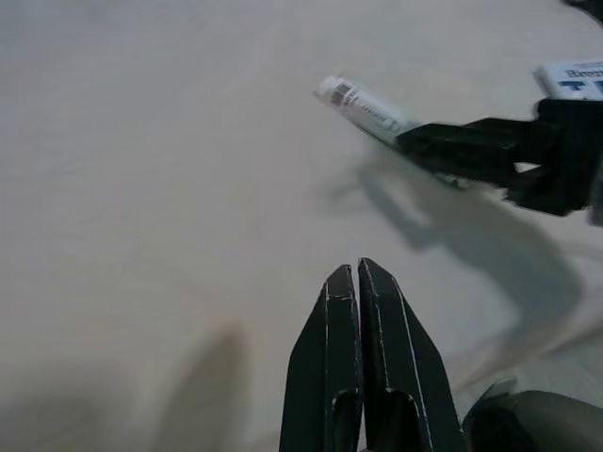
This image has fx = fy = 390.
Prompt: I'd like the distance from the camera to the surface at 415,414. Roughly is fine. Don't use digits.
Response: six centimetres

Prompt: Could you tell me how far apart the surface at 547,169 and the surface at 415,414 really are? Roughly is fine. Don't use digits.
Response: nineteen centimetres

Prompt: Estimate how far from the lens the surface at 309,140 is. Roughly is fine. Don't use digits.
Response: twenty-six centimetres

Prompt: From where this photo was taken, how far away is the surface at 225,435? Roughly is fine. Don't use digits.
Response: sixteen centimetres

Prompt: camera to the surface at 307,136 distance pls
Roughly is fine. Don't use digits.
Response: twenty-six centimetres

Prompt: What's the z-distance of the surface at 354,176 from the camera? Roughly is fine. Don't use digits.
Response: twenty-five centimetres

Prompt: Is it the surface at 395,363 or the surface at 547,169 that's farther from the camera?
Response: the surface at 547,169

